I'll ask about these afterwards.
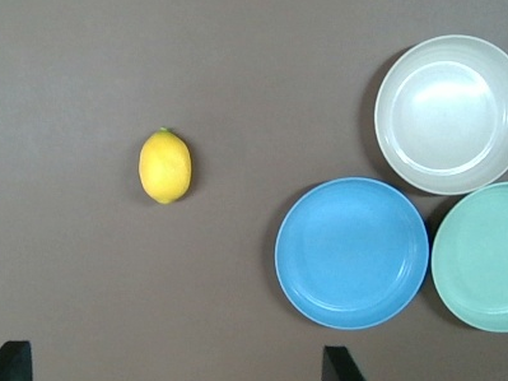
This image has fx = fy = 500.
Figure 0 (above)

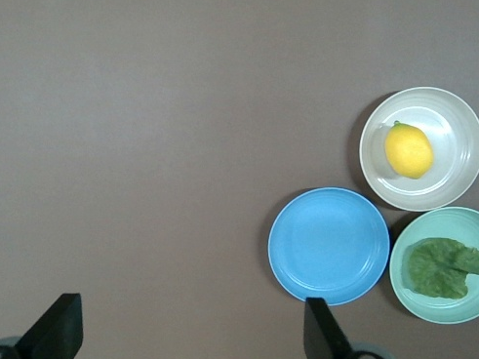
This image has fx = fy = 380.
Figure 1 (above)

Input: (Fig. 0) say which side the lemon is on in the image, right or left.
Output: Left
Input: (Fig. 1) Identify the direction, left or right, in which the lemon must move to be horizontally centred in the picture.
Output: Left
